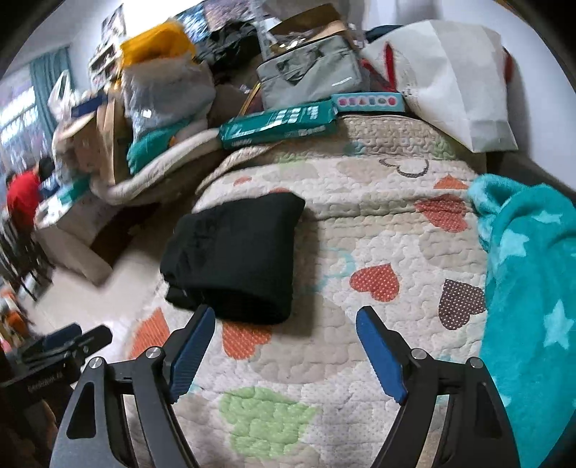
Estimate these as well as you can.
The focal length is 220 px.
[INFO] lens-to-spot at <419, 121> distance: 45 centimetres
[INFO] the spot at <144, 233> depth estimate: 115 centimetres
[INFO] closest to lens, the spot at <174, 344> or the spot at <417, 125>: the spot at <174, 344>
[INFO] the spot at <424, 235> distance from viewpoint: 29 centimetres
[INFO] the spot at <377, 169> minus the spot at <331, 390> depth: 24 centimetres
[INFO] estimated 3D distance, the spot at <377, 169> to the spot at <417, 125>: 22 centimetres
